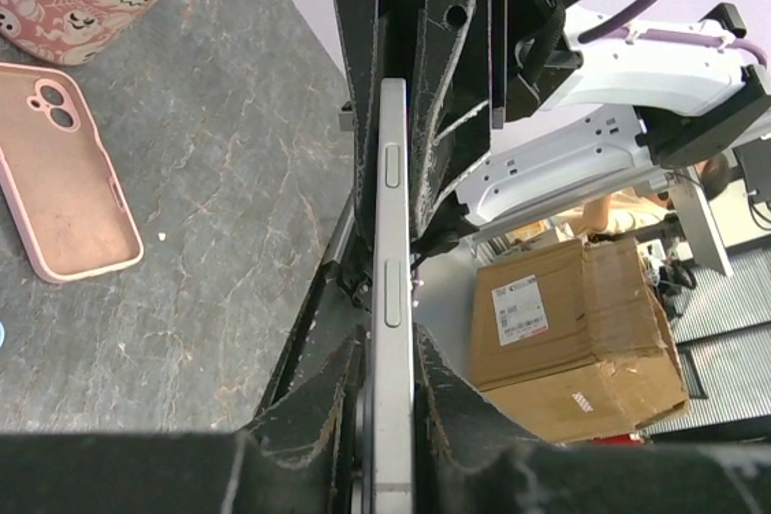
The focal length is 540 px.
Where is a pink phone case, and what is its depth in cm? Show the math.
Position in the image: (53, 170)
Edge pixels: (10, 64), (96, 274)
Apparent size = √((96 - 10)² + (274 - 64)²) = 227 px
True size ≈ 15.2 cm
Depth = focal length · true size / apparent size = 540 · 15.2 / 227 = 36.2 cm
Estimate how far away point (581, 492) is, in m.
0.031
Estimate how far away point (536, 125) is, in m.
0.840
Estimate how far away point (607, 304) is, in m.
0.731
